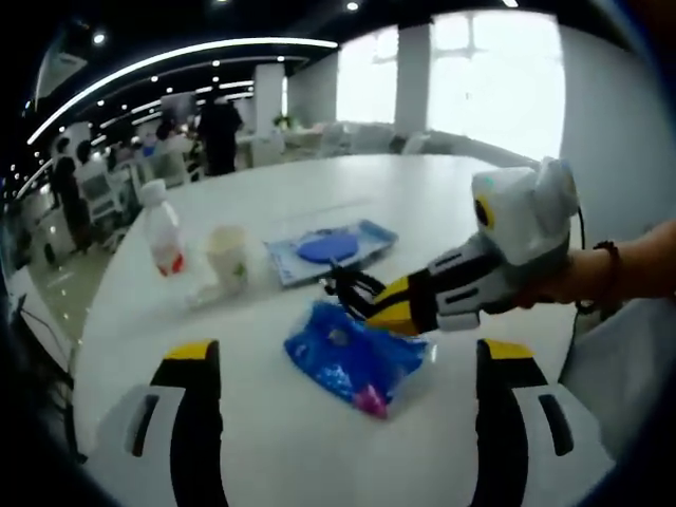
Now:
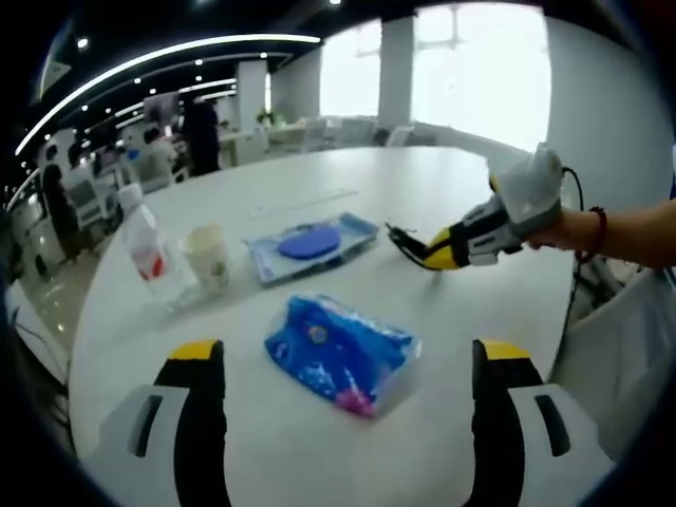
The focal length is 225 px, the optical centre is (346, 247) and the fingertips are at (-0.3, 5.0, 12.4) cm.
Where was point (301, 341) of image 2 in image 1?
[321, 343]
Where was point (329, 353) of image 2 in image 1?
[348, 355]
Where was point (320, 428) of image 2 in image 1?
[335, 426]
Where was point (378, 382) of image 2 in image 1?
[394, 384]
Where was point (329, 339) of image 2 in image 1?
[349, 342]
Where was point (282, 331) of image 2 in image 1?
[302, 333]
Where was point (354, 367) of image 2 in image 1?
[372, 369]
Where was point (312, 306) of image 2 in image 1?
[333, 310]
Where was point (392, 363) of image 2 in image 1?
[408, 367]
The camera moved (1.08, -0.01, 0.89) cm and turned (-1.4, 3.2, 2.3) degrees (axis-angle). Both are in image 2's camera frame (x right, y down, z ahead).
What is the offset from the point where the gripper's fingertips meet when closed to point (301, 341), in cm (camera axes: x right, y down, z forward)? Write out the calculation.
In image 1: (321, 343)
Lens distortion: too large to triangulate
Estimated depth: about 20.3 cm
Right of the camera: about -4.4 cm
Down from the camera: about 9.2 cm
Offset = (right, down, depth) - fingertips = (-4.4, 9.2, 20.3) - (-0.3, 5.0, 12.4) = (-4.1, 4.2, 7.9) cm
Is that point where the fingertips would close? no
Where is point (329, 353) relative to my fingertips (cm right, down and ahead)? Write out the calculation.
In image 1: (348, 355)
Lens distortion: too large to triangulate
Estimated depth: about 19.1 cm
Right of the camera: about -1.7 cm
Down from the camera: about 9.8 cm
Offset = (right, down, depth) - fingertips = (-1.7, 9.8, 19.1) - (-0.3, 5.0, 12.4) = (-1.4, 4.8, 6.7) cm
Is that point where the fingertips would close? no
